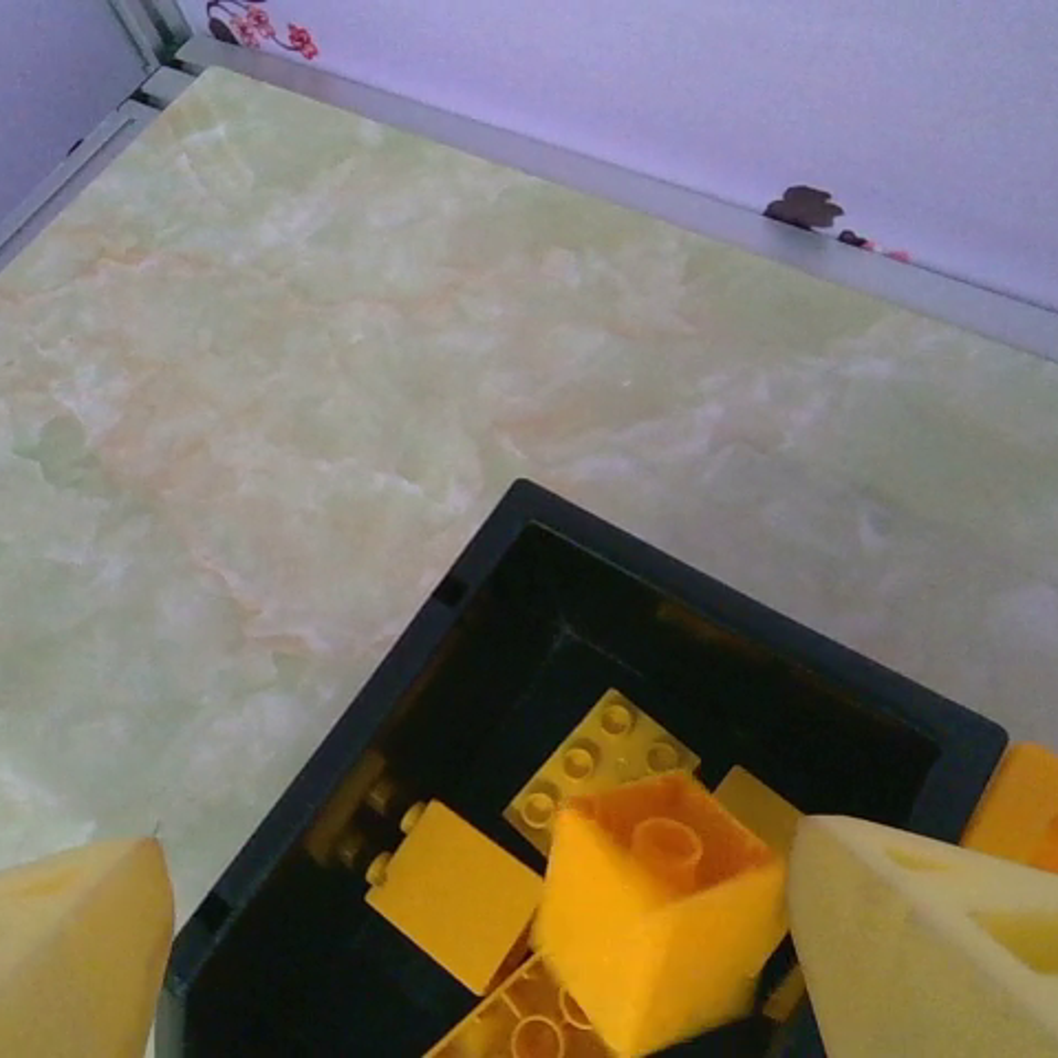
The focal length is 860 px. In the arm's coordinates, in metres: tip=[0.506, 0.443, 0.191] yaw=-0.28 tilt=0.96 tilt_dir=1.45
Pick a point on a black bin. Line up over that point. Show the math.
Black bin: pixel (311, 805)
Spot straight below the gripper: (576, 927)
Offset right in the picture: about -0.058 m
Offset up in the picture: about 0.027 m
Picture right, in the arm's axes = (cos(yaw), sin(yaw)) = (cos(-0.28), sin(-0.28)) = (0.961, -0.276)
Picture up, in the arm's axes = (-sin(yaw), cos(yaw)) = (0.276, 0.961)
Move = offset right * picture right + offset up * picture up = -0.058 * (0.961, -0.276) + 0.027 * (0.276, 0.961) = (-0.048, 0.042) m
Target = tip + move = (0.506, 0.443) + (-0.048, 0.042) = (0.458, 0.485) m
Distance to move = sqrt((-0.048)^2 + 0.042^2) = 0.064 m
Already lined up (within 0.02 m)? 0.064 >= 0.02, so no
